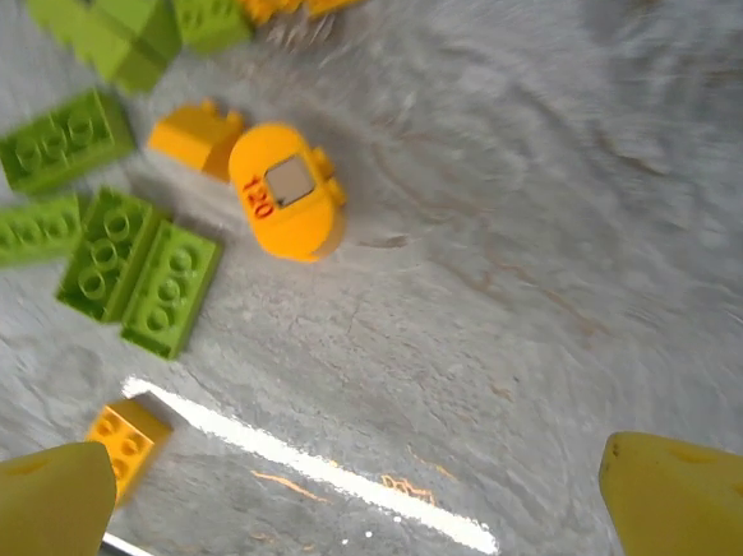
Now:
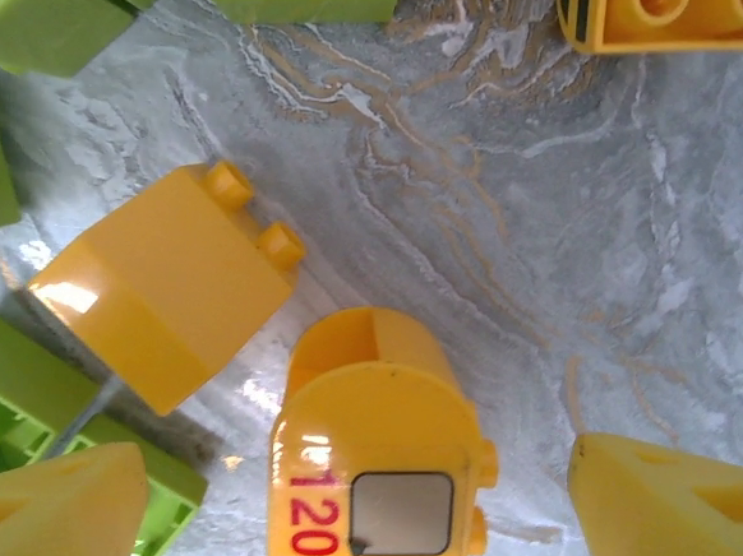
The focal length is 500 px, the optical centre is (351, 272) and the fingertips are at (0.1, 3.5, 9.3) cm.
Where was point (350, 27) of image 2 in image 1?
[241, 46]
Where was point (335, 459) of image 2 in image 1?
[255, 170]
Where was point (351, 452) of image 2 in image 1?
[259, 163]
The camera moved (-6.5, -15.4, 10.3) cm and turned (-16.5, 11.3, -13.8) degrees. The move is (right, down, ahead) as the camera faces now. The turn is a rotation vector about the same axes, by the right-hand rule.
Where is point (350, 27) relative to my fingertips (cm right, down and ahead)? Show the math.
Same point in image 1: (241, 46)
Lens distortion: small
With the camera's turn undone = (241, 46) rotated by (16.5, -11.3, 13.8) degrees = (191, -224)
Parallax in y = -224 - 27 = -251 px
Pixels from centre = -224 - 272 = -496 px
Depth = (focal length * move down - pixels from centre * move ahead) / parallax = (500 * (-15.4) - (-496) * 10.3) / (-251) = (-7700 - (-5108.8)) / (-251) = -2591.2 / (-251) = 10.3 cm
Right of the camera = (x - centre x) * depth / focal length = (350 - 351) * 10.3 / 500 = 0.0 cm
Down from the camera = (y - centre y) * depth / focal length = (27 - 272) * 10.3 / 500 = -5.0 cm
Offset = (right, down, depth) - fingertips = (0.0, -5.0, 10.3) - (0.1, 3.5, 9.3) = (-0.1, -8.5, 1.0) cm
If I closed now, would that point be between the fingertips? no
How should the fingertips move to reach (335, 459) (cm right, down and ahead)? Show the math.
Same point in image 1: (255, 170)
Lens distortion: small
With the camera's turn undone = (255, 170) rotated by (16.5, -11.3, 13.8) degrees = (181, -43)
Parallax in y = -43 - 459 = -502 px
Pixels from centre = -43 - 272 = -315 px
Depth = (focal length * move down - pixels from centre * move ahead) / parallax = (500 * (-15.4) - (-315) * 10.3) / (-502) = (-7700 - (-3244.5)) / (-502) = -4455.5 / (-502) = 8.9 cm
Right of the camera = (x - centre x) * depth / focal length = (335 - 351) * 8.9 / 500 = -0.3 cm
Down from the camera = (y - centre y) * depth / focal length = (459 - 272) * 8.9 / 500 = 3.3 cm
Offset = (right, down, depth) - fingertips = (-0.3, 3.3, 8.9) - (0.1, 3.5, 9.3) = (-0.4, -0.2, -0.4) cm
If I closed now, would that point be between the fingertips? yes
